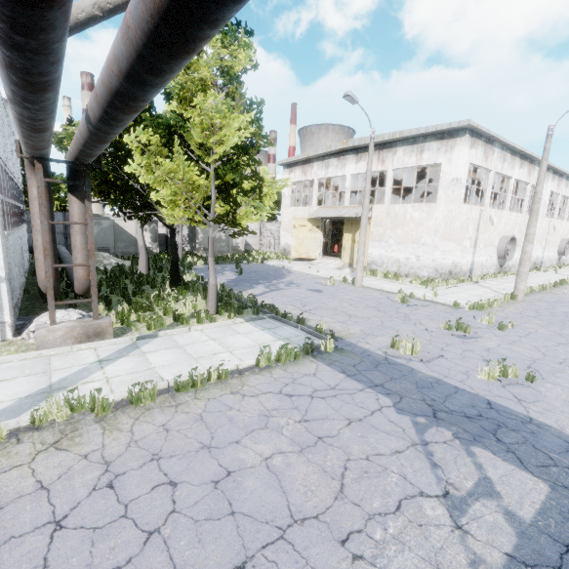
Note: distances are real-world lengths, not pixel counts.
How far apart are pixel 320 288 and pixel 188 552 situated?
1531 cm

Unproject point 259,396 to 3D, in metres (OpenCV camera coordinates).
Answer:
(-0.53, 2.31, 6.41)

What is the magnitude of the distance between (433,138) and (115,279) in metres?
21.8

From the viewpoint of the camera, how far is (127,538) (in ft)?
11.2

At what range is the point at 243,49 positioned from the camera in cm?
1040

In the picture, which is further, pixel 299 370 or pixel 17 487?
pixel 299 370

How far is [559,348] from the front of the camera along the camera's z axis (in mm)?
10256

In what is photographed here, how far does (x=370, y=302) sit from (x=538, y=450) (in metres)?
10.2

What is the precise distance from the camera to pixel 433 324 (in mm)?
12058

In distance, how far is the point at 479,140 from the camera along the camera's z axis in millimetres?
20882

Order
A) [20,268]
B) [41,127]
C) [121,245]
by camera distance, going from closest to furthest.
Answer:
[41,127] → [20,268] → [121,245]

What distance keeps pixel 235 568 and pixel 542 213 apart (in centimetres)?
3923

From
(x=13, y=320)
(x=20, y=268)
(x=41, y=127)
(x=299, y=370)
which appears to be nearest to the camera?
(x=41, y=127)

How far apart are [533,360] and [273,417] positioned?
807 cm

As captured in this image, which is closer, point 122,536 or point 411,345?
point 122,536

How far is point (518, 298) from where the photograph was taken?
17.5 m

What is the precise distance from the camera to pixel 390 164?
23892 millimetres

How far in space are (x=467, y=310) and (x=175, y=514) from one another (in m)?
14.7

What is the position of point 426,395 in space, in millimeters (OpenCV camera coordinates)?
(3072, 2411, 6859)

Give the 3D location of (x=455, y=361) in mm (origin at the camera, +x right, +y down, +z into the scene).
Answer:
(4698, 2132, 8770)

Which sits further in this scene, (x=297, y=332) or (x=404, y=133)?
(x=404, y=133)

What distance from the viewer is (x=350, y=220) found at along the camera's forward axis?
27.3 m

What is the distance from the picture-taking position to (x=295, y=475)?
4.44 metres
